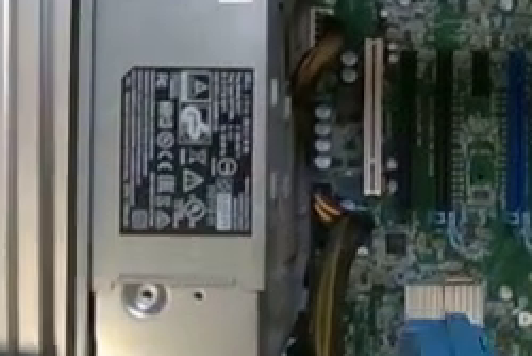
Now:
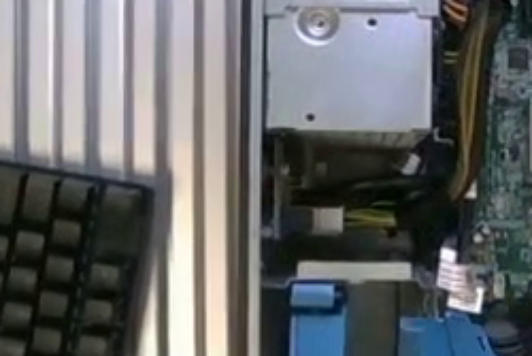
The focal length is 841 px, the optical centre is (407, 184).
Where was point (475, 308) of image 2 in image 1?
out of view
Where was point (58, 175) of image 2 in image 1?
out of view
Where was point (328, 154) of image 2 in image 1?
out of view
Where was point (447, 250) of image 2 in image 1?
out of view
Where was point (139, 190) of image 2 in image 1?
out of view
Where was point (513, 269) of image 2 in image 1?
out of view
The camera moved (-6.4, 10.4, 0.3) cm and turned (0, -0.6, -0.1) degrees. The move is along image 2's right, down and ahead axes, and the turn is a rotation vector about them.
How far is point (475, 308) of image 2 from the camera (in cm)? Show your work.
Match in image 1: out of view, so can't triangulate
Estimated depth ~ 41.3 cm
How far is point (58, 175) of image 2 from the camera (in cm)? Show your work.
Match in image 1: out of view, so can't triangulate
Estimated depth ~ 45.4 cm
